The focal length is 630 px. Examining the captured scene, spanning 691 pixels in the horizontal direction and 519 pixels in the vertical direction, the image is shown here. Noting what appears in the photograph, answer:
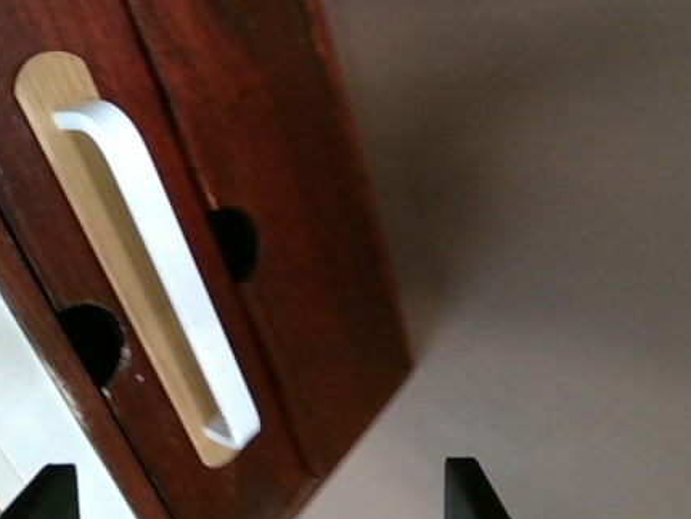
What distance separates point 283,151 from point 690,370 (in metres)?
0.234

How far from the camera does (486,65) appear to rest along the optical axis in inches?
11.69

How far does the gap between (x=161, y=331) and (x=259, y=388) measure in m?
0.079

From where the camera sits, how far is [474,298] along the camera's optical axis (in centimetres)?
38.7

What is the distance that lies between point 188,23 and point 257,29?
0.041 m

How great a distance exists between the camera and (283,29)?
1.015 feet

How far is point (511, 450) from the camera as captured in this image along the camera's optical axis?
44.8 centimetres

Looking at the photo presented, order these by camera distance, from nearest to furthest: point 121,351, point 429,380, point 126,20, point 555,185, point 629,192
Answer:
point 126,20
point 121,351
point 629,192
point 555,185
point 429,380

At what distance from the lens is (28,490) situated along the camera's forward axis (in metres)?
0.127

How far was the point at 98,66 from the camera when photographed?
9.39 inches

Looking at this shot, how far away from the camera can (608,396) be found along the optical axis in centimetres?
36.8

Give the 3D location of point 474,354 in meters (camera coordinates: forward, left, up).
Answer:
(0.415, -0.084, -0.062)

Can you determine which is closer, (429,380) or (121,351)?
(121,351)

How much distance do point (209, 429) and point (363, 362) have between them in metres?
0.128

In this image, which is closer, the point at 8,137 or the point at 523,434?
the point at 8,137

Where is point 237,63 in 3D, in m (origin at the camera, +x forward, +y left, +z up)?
(0.289, 0.051, 0.093)

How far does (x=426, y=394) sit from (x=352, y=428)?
8.8 cm

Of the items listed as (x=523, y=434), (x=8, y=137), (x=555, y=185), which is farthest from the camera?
(x=523, y=434)

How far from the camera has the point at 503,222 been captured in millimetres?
343

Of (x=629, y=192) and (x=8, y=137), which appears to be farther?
(x=629, y=192)

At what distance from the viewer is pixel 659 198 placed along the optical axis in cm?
28.5

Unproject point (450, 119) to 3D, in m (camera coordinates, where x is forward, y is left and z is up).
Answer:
(0.324, -0.054, 0.072)

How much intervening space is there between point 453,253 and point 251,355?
13.6 centimetres
